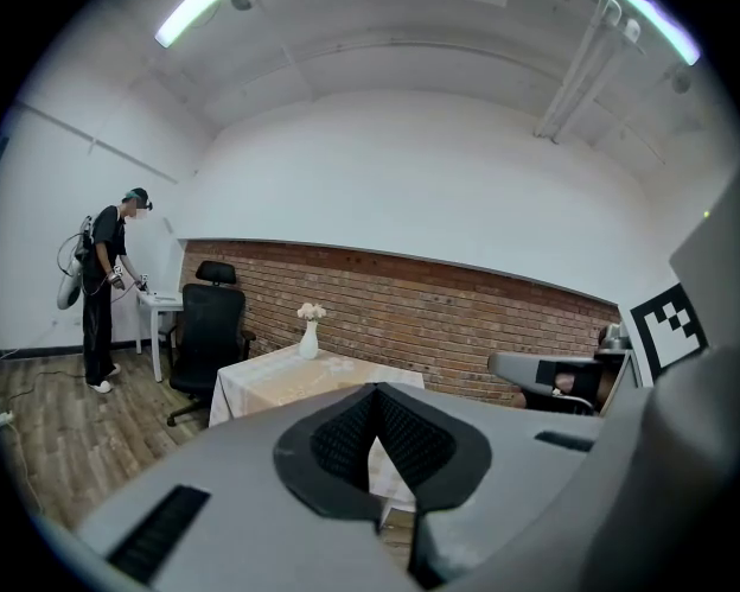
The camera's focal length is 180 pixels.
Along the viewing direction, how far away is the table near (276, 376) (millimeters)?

656

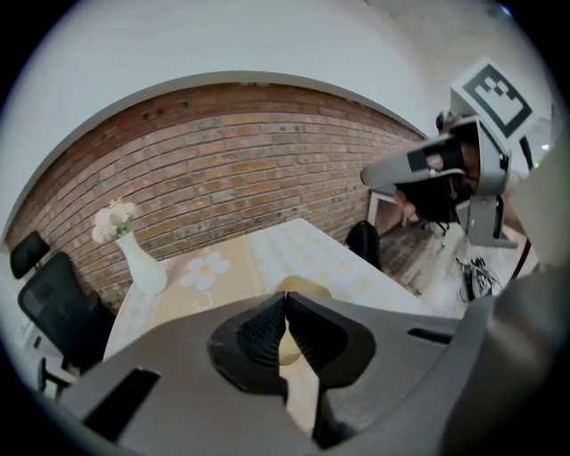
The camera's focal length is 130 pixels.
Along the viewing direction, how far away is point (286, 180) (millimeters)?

735

